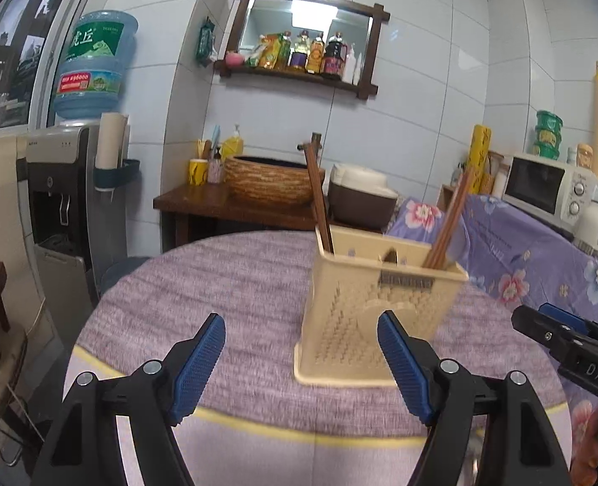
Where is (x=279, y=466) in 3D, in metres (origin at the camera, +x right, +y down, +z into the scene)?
(-0.017, 0.183, 0.152)

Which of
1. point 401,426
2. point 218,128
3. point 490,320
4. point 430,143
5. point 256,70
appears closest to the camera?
point 401,426

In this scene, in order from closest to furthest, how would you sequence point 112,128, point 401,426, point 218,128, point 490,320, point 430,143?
point 401,426 → point 490,320 → point 112,128 → point 218,128 → point 430,143

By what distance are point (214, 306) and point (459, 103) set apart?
58.74 inches

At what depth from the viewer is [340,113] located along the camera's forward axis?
1098mm

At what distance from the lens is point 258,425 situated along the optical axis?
7.44 inches

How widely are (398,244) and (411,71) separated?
4.078 feet

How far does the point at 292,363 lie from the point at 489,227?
992mm

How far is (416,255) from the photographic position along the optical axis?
10.14 inches

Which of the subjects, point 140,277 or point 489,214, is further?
point 489,214

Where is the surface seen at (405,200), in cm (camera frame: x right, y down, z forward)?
(39.7, -16.0, 89.8)

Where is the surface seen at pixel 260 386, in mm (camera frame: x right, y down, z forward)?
(-39, 145, 231)

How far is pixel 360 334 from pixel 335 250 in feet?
0.279

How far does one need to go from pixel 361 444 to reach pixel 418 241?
734 millimetres

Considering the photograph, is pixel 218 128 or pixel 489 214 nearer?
pixel 489 214

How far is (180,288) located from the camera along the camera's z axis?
355mm

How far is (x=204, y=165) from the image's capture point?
101.4cm

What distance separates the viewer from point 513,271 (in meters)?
0.657

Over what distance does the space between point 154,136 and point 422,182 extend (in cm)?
124.7

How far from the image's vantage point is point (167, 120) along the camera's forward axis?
2.398 feet

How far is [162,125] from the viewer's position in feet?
2.395

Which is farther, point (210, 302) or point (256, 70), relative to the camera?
point (256, 70)

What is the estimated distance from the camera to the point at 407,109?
3.560 ft
